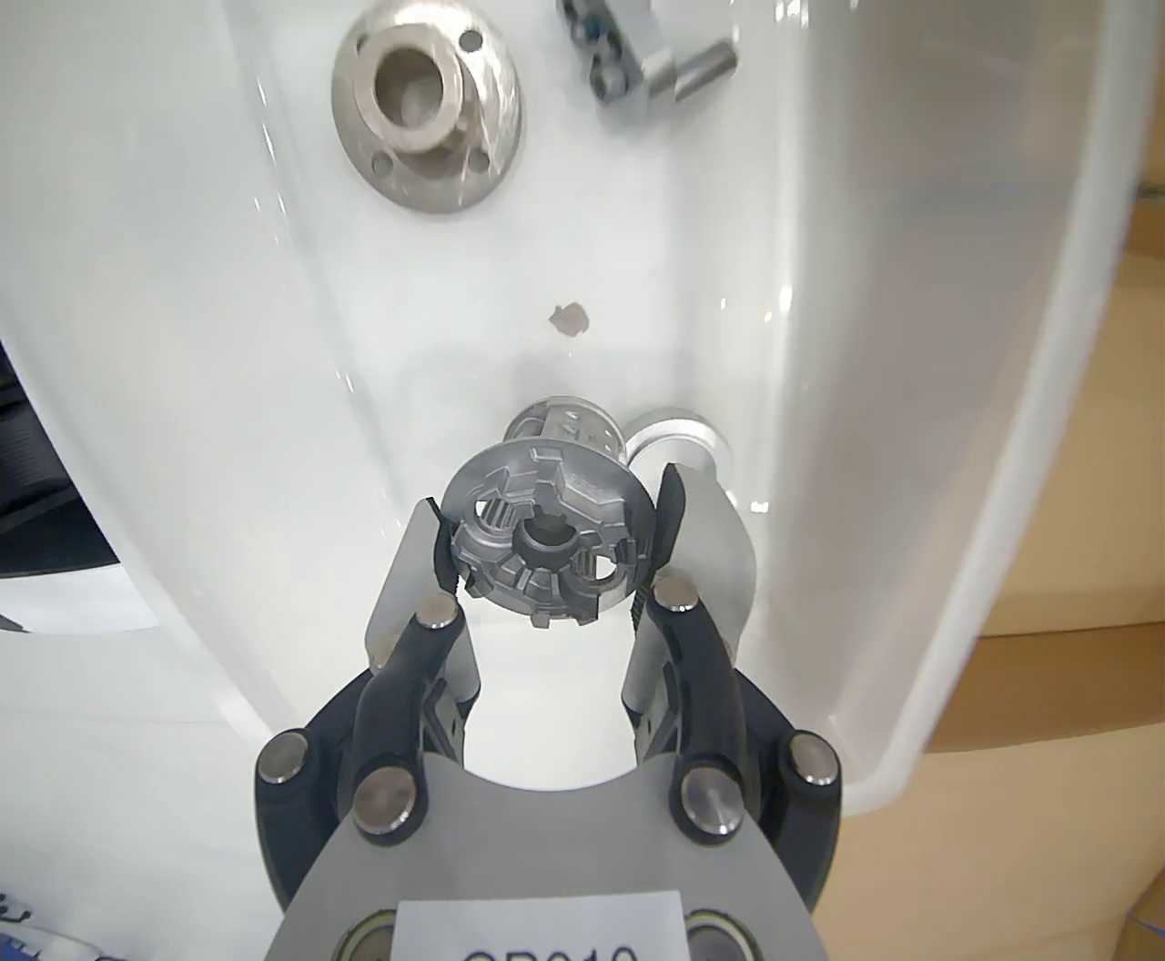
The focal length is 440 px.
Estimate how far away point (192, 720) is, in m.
1.007
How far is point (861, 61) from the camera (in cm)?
11.3
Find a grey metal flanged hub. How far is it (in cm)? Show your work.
Location: (552, 519)
Opposite edges: (455, 562), (636, 478)
Size in the image = sqrt((636 - 455)^2 + (562 - 478)^2) = 200 px
Real size: about 4.9 cm
Distance = focal length * real size / size in the image = 440 * 4.9 / 200 = 10.8 cm
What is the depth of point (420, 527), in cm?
10.8
